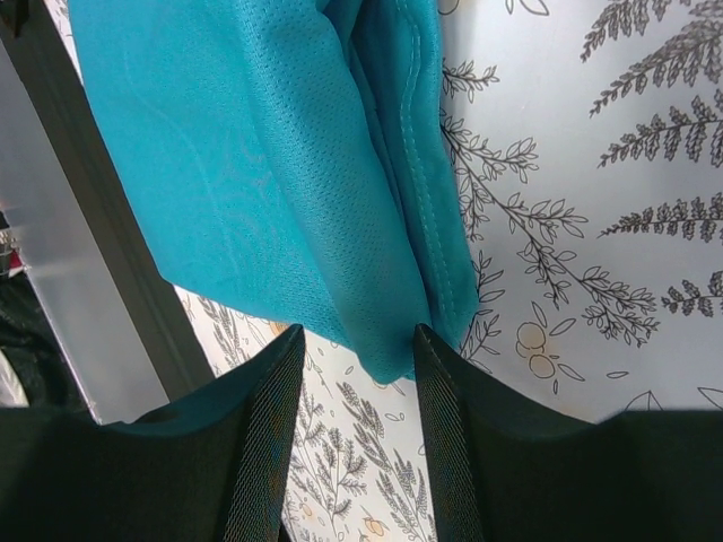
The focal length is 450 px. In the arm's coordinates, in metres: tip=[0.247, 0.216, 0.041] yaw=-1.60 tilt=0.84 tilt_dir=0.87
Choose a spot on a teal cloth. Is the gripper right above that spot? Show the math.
Teal cloth: at (269, 127)
Going straight down, the gripper lands at: (357, 333)
Error right in the picture ~ -0.007 m
Error up in the picture ~ 0.067 m
Picture right, in the arm's axes = (cos(yaw), sin(yaw)) = (cos(-1.60), sin(-1.60)) = (-0.029, -1.000)
Picture up, in the arm's axes = (-sin(yaw), cos(yaw)) = (1.000, -0.029)
Move = error right * picture right + error up * picture up = -0.007 * (-0.029, -1.000) + 0.067 * (1.000, -0.029) = (0.067, 0.005) m
Goal = tip + move = (0.247, 0.216) + (0.067, 0.005) = (0.314, 0.221) m
Length of the move = sqrt(0.067**2 + 0.005**2) = 0.067 m
Lined up (within 0.02 m)? 0.067 >= 0.02, so no
